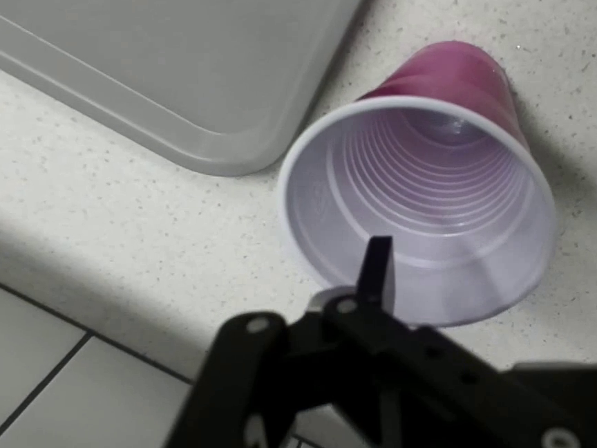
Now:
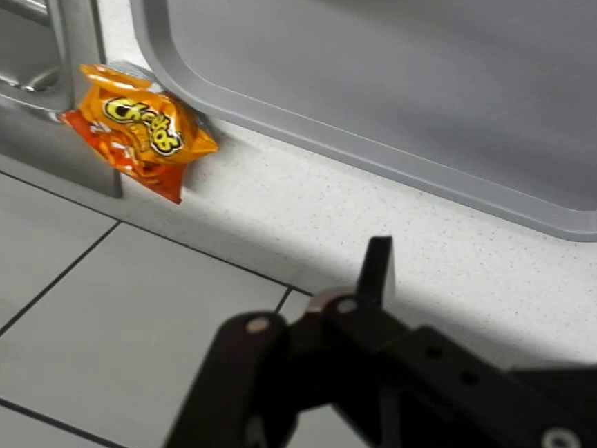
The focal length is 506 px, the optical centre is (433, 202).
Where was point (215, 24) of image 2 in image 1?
out of view
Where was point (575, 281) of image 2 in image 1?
[223, 239]
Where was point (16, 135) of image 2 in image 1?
out of view
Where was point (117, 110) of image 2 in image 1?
out of view
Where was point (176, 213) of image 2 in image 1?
out of view
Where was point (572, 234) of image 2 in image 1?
[202, 164]
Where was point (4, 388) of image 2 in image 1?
out of view
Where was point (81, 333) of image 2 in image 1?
out of view
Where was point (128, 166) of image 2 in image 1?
out of view
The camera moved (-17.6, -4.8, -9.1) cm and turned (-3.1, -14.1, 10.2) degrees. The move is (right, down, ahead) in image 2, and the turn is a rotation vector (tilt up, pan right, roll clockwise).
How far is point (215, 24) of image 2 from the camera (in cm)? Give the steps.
Match in image 1: out of view, so can't triangulate
Depth by eye ≈ 38.7 cm
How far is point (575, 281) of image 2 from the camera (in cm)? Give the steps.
Match in image 1: (223, 239)
Lens distortion: small
With the camera's turn undone = (223, 239) rotated by (3.1, 14.1, -10.2) degrees = (364, 234)
Shift in x = 364 − 575 = -211 px
Pixels from centre = 364 − 433 = -69 px
Depth = (focal length × move right − pixels from centre × move ahead) ÷ shift = (506 × (-17.6) − (-69) × (-9.1)) ÷ (-211) = (-8905.6 − 627.9) ÷ (-211) = -9533.5 ÷ (-211) = 45.2 cm
